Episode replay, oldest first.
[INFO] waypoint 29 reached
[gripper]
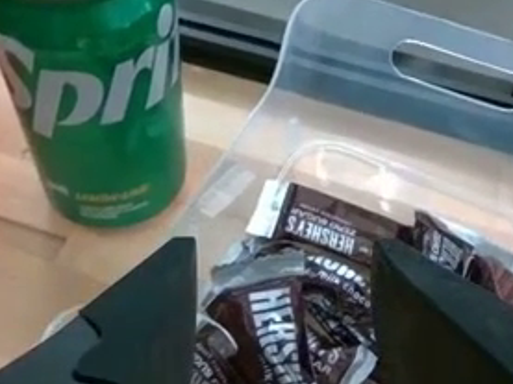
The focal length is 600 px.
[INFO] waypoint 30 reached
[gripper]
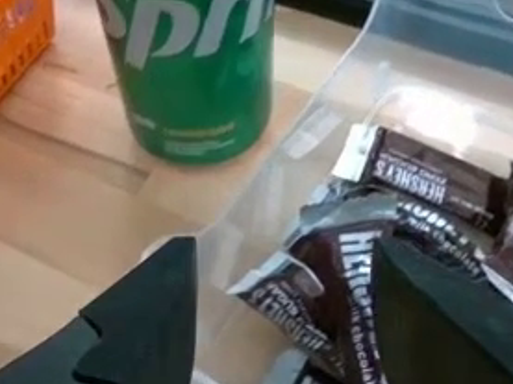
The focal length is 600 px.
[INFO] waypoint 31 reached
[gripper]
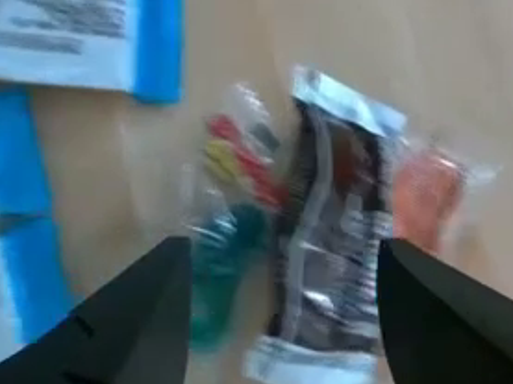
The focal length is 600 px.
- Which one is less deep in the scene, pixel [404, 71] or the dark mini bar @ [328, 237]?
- The nearer one is the dark mini bar @ [328, 237].
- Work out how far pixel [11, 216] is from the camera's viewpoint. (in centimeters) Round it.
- I'd say 14 centimeters.
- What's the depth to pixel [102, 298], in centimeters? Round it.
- Its depth is about 8 centimeters.
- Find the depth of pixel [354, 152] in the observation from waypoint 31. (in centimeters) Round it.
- Maybe 15 centimeters.
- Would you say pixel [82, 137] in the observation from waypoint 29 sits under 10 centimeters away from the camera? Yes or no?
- no
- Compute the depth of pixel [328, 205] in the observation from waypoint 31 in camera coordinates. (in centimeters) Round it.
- It's about 14 centimeters away.
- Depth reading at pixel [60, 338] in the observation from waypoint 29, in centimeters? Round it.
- Around 7 centimeters.
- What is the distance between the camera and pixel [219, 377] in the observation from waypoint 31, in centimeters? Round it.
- 15 centimeters, roughly.
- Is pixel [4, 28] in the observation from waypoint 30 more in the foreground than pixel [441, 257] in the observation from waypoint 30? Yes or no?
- no
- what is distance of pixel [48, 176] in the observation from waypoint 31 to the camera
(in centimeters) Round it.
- Looks like 15 centimeters.
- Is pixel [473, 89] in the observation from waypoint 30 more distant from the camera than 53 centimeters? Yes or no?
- no
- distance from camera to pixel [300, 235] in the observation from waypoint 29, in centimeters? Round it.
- I'd estimate 25 centimeters.
